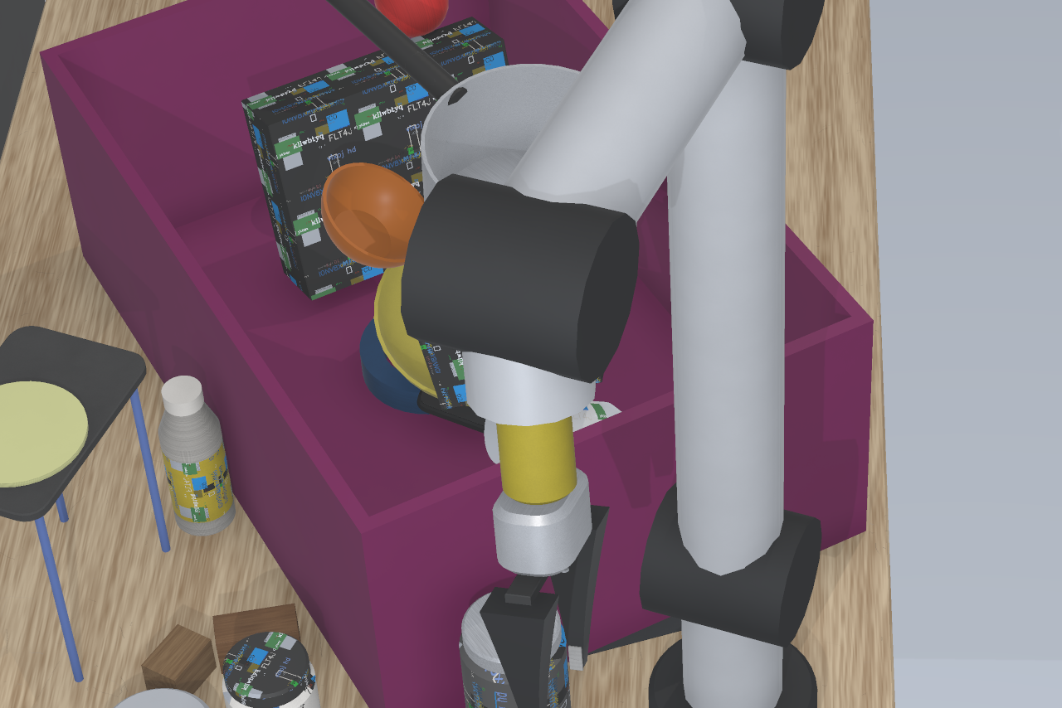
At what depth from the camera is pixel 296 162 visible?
238.3 cm

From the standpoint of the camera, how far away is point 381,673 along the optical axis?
2.080 metres

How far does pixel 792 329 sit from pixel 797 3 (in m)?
0.595

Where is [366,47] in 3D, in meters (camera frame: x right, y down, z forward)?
(-0.139, -0.259, 2.515)

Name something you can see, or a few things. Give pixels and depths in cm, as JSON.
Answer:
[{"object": "bottle", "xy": [195, 459], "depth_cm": 222.7}]

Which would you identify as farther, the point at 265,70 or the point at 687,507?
the point at 265,70

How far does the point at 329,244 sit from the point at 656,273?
26.7cm

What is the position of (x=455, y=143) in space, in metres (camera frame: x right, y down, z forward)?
(-0.060, -0.165, 2.346)

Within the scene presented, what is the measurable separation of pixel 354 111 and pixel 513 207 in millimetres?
863

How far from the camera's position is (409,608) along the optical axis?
2051mm

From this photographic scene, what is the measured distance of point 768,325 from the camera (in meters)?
1.825

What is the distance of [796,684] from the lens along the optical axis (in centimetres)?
210.4

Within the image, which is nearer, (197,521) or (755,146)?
(755,146)

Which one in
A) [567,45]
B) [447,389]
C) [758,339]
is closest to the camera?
[758,339]

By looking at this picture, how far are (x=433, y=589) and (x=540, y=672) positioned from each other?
0.430 m

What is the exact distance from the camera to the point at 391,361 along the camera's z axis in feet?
7.530

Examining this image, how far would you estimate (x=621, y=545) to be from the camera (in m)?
2.120

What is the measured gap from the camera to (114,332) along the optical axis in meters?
2.454
